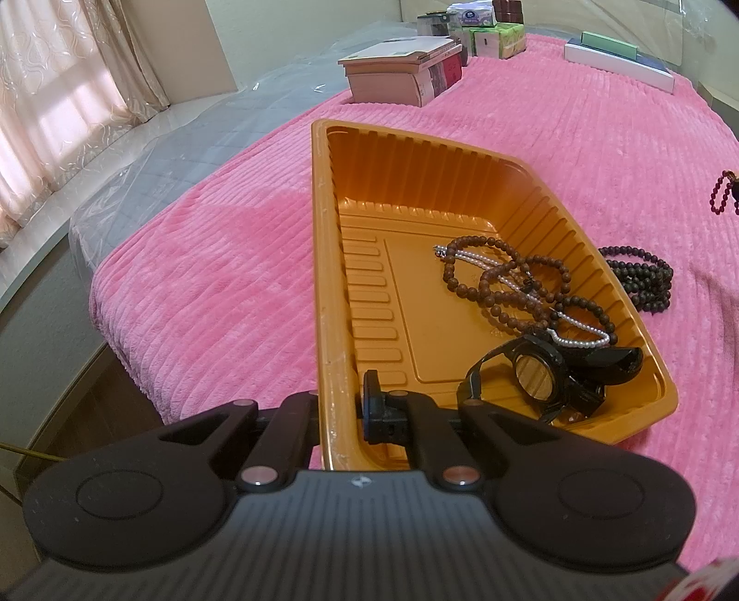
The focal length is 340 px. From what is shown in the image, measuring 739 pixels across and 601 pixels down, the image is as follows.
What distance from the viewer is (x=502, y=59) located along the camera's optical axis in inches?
27.28

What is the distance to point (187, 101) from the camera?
48.73 inches

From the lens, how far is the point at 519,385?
181 millimetres

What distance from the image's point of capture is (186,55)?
1001 mm

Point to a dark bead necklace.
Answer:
(642, 282)

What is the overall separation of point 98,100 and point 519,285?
6.116 ft

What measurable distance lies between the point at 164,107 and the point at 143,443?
5.977 feet

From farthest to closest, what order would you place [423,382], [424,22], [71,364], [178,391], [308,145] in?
[71,364] → [424,22] → [308,145] → [178,391] → [423,382]

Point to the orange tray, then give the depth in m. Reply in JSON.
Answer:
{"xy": [323, 277], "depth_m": 0.136}

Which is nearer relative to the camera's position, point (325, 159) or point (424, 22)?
point (325, 159)

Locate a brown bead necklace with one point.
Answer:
(503, 282)

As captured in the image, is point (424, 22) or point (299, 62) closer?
point (424, 22)

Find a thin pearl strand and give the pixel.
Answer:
(577, 340)

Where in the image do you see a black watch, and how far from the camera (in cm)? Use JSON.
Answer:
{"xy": [545, 375], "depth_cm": 16.7}

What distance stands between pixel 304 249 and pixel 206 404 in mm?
169

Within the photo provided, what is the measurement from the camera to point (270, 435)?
73 mm

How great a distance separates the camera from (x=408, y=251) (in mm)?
249

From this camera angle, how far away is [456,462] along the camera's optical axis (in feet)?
0.206

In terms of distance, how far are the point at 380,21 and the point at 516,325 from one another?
1870mm

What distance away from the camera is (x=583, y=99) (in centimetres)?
49.0

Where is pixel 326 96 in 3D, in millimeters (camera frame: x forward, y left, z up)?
(672, 79, 443)

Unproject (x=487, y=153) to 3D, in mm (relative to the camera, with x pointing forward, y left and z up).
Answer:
(274, -112, 127)
